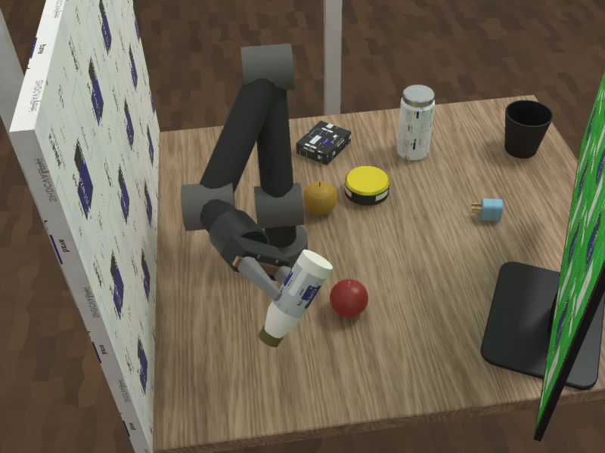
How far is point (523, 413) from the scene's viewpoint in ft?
6.542

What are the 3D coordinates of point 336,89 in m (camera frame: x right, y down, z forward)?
(0.137, -0.561, 2.845)

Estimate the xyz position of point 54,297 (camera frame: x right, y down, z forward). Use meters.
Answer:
(-0.836, 0.241, 2.350)

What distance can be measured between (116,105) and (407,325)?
55.6cm

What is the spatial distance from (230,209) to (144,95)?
1.367 feet

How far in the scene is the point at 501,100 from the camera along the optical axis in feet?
5.077

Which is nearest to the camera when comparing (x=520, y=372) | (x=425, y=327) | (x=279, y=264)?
(x=279, y=264)

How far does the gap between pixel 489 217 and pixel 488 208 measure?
22 millimetres

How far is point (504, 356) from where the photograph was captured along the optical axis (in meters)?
1.048

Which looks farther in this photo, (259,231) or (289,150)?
(289,150)

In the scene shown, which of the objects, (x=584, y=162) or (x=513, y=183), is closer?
(x=584, y=162)

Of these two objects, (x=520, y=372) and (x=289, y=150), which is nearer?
(x=520, y=372)

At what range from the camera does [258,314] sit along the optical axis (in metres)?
1.131

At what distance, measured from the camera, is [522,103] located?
1.396 metres

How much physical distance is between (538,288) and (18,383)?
1.623 meters

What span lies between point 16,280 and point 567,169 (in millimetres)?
1860

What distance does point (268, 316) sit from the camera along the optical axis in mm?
888

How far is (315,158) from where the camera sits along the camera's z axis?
4.609ft

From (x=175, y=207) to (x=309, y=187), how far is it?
26.2 cm

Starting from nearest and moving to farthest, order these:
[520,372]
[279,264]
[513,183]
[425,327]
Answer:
1. [279,264]
2. [520,372]
3. [425,327]
4. [513,183]

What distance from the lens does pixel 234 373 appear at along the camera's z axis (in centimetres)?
105.1

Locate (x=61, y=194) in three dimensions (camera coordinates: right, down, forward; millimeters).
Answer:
(-219, -29, 634)

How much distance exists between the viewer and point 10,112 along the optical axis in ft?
5.804
